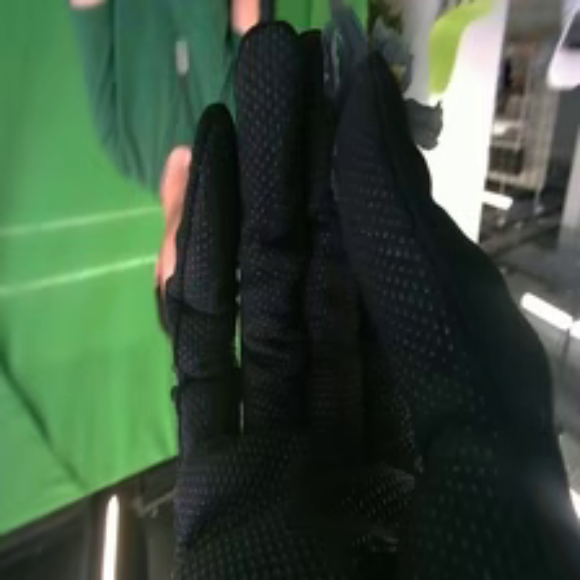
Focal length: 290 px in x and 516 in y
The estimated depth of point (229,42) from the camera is seventy-four centimetres.
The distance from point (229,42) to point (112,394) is ninety-three centimetres.
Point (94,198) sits one hundred two centimetres from the camera.
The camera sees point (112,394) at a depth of one hundred eighteen centimetres.
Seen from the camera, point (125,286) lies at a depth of one hundred twelve centimetres.
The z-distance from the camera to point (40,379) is one hundred five centimetres.
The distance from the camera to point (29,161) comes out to ninety-two centimetres.
